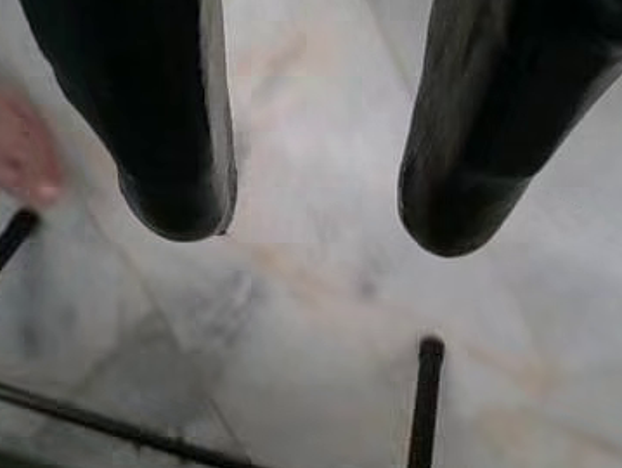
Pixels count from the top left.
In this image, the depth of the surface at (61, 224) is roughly 0.627 meters.
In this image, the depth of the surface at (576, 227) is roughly 0.596 meters.
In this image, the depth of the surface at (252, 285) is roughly 0.628 meters.
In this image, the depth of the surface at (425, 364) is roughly 0.603 meters.
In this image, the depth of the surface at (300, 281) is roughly 0.625 meters.
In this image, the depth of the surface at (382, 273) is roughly 0.618 meters.
